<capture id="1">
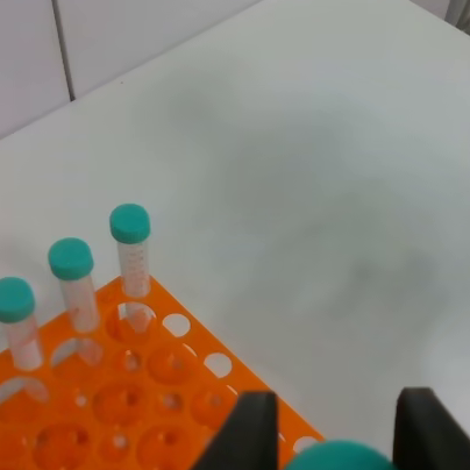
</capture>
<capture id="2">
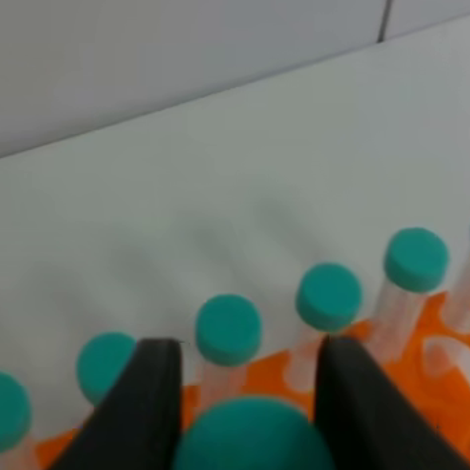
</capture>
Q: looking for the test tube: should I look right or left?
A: right
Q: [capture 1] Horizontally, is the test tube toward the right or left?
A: left
